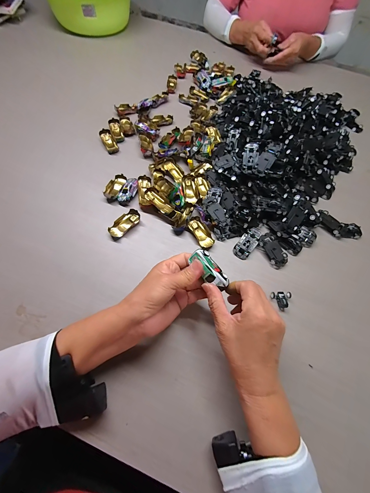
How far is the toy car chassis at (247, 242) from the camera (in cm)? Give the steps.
Edge pixels: (258, 229), (236, 257)
Physical span ≈ 6.6 cm
Span in pixels = √((258 − 236)² + (257 − 229)²) = 36 px
Focal length ≈ 220 px
Depth = focal length × physical span ÷ span in pixels = 220 × 6.6 ÷ 36 = 40.3 cm
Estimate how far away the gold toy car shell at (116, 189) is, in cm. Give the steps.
Edge pixels: (122, 174), (107, 200)
Physical span ≈ 6.3 cm
Span in pixels = √((122 − 107)² + (200 − 174)²) = 30 px
Depth = focal length × physical span ÷ span in pixels = 220 × 6.3 ÷ 30 = 46.2 cm
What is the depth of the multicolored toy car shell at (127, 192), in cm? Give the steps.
Edge pixels: (136, 179), (120, 204)
Physical span ≈ 6.2 cm
Span in pixels = √((136 − 120)² + (204 − 179)²) = 30 px
Depth = focal length × physical span ÷ span in pixels = 220 × 6.2 ÷ 30 = 45.5 cm
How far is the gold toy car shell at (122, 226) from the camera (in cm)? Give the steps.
Edge pixels: (110, 236), (138, 212)
Physical span ≈ 6.9 cm
Span in pixels = √((138 − 110)² + (236 − 212)²) = 37 px
Depth = focal length × physical span ÷ span in pixels = 220 × 6.9 ÷ 37 = 41.0 cm
